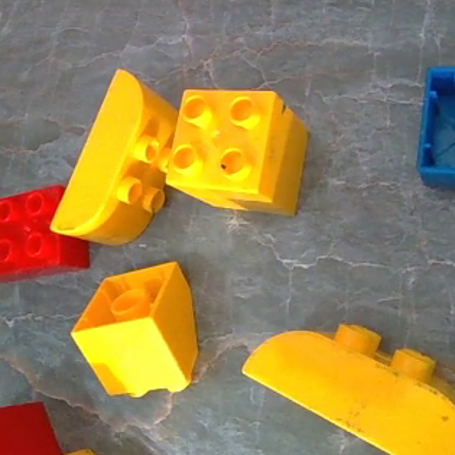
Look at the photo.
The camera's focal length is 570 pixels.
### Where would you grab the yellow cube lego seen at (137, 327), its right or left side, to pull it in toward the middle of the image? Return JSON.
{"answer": "right"}

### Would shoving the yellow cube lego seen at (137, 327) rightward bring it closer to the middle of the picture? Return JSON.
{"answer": "yes"}

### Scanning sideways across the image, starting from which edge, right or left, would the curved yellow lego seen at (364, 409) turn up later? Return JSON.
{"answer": "left"}

